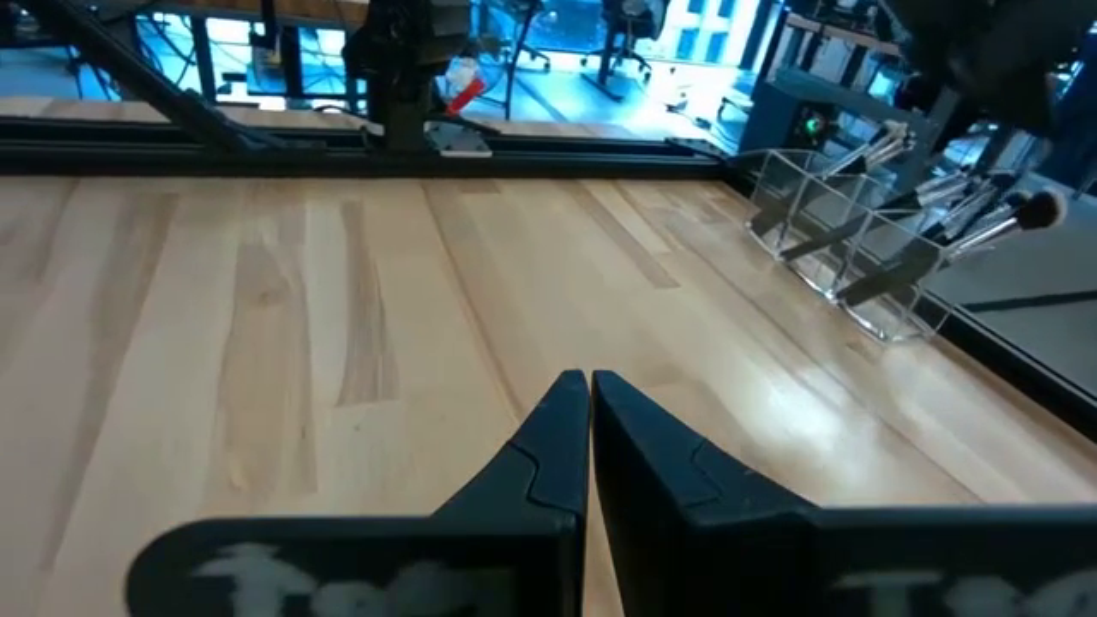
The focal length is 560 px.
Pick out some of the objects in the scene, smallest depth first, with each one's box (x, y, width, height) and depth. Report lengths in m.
- makeup brush: [944, 189, 124, 73], 0.356 m
- clear plastic organizer: [747, 151, 204, 192], 0.429 m
- black office chair: [581, 0, 87, 101], 4.487 m

